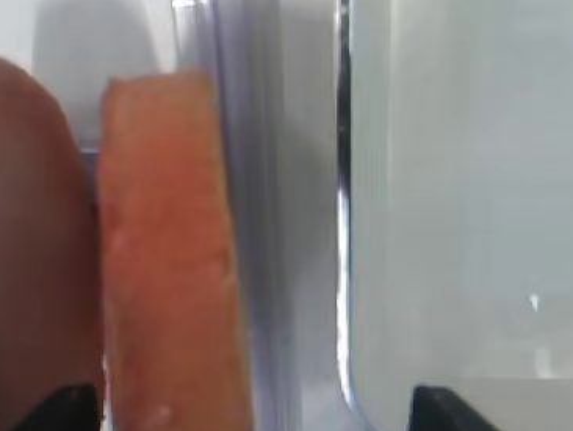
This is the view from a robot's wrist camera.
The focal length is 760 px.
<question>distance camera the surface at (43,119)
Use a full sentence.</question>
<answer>From the viewpoint of this photo, the surface at (43,119) is 13.8 centimeters away.</answer>
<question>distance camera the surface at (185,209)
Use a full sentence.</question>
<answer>From the viewpoint of this photo, the surface at (185,209) is 9.0 centimeters away.</answer>
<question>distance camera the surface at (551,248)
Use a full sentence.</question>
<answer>From the viewpoint of this photo, the surface at (551,248) is 17.4 centimeters away.</answer>
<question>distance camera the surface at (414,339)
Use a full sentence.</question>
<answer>From the viewpoint of this photo, the surface at (414,339) is 18.5 centimeters away.</answer>
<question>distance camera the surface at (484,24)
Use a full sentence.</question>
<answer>From the viewpoint of this photo, the surface at (484,24) is 15.6 centimeters away.</answer>
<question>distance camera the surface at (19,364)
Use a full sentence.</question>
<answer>From the viewpoint of this photo, the surface at (19,364) is 12.3 centimeters away.</answer>
